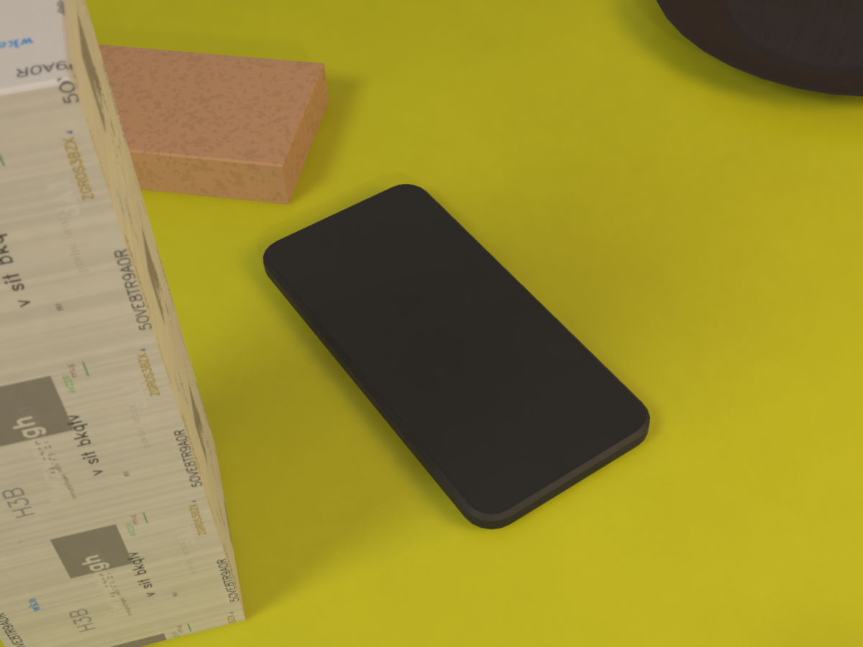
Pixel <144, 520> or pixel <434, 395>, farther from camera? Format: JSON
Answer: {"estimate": "pixel <434, 395>"}
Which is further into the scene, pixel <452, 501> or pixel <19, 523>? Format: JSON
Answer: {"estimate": "pixel <452, 501>"}
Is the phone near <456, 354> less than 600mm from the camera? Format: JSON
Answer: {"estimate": true}
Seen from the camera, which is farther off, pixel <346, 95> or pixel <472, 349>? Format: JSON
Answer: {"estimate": "pixel <346, 95>"}
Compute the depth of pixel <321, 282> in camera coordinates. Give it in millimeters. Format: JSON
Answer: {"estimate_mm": 434}
